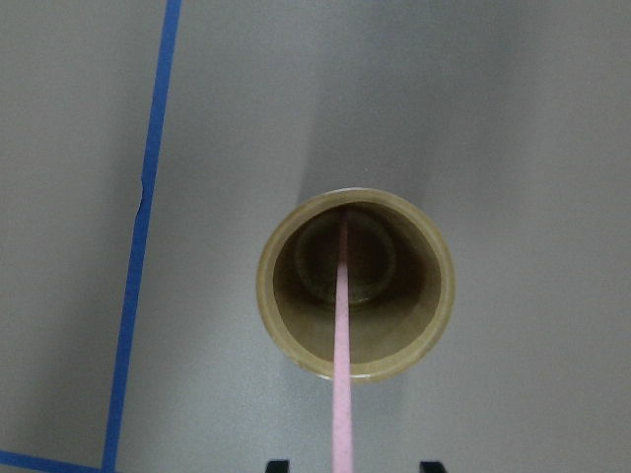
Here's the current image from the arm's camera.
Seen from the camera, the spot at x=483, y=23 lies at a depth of 0.305 m.
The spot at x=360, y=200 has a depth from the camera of 0.190 m.
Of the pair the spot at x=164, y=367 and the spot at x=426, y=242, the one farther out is the spot at x=164, y=367.
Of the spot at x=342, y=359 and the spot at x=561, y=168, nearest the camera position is the spot at x=342, y=359.
